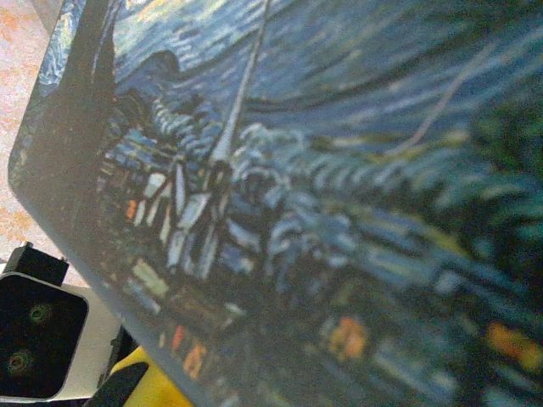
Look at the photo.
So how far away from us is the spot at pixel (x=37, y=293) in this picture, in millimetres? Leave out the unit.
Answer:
136
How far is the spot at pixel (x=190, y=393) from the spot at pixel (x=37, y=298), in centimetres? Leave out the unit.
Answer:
11.3
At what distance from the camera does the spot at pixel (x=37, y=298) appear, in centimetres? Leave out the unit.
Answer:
13.5
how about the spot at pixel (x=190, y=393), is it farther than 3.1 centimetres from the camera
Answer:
Yes.
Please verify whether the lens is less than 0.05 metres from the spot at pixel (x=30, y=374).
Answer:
No.
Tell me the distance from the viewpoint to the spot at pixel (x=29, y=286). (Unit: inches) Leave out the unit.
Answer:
5.2
